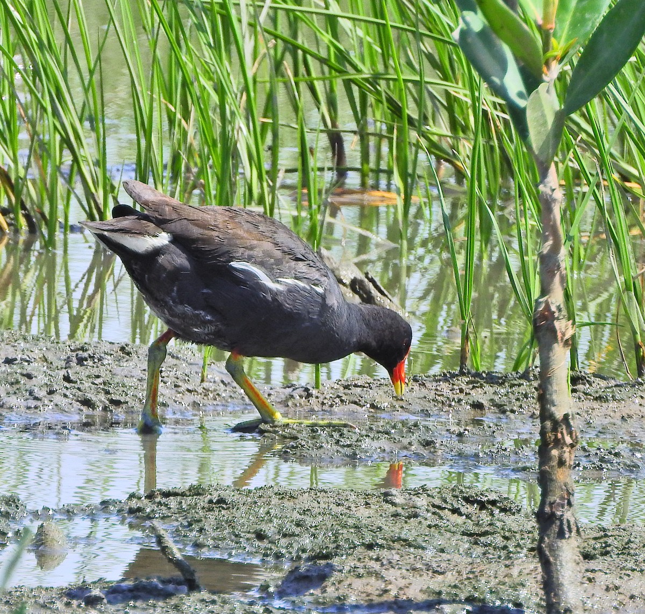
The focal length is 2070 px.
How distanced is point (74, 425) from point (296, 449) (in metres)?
0.99

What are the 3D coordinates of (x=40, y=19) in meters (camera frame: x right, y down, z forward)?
(-1.41, -1.44, 10.36)

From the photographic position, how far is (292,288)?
8.36 metres

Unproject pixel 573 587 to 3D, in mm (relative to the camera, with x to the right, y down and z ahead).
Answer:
(512, 573, 4227)

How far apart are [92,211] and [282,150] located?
649cm

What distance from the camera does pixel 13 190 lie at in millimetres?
12711

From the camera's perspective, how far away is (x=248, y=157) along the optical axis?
12016mm

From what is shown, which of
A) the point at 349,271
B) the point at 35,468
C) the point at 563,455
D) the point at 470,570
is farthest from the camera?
the point at 349,271

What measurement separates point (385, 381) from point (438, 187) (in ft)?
4.09

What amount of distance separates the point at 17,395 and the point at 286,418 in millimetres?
1104

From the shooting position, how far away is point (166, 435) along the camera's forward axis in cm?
787

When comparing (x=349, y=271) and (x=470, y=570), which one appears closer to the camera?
(x=470, y=570)

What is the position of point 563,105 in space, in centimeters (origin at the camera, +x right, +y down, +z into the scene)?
(46, -39, 397)

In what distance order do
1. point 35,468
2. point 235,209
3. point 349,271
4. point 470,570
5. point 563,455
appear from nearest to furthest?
1. point 563,455
2. point 470,570
3. point 35,468
4. point 235,209
5. point 349,271

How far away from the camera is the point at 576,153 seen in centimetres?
824

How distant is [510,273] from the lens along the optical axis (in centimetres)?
843

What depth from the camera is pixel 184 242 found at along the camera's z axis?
8039 millimetres

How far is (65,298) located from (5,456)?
4.82m

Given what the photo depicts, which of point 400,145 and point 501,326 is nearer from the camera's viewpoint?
point 501,326

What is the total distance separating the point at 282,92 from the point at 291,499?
15.8 metres

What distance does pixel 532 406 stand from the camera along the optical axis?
867cm

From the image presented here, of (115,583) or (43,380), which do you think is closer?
(115,583)

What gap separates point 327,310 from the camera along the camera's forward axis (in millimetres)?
8617
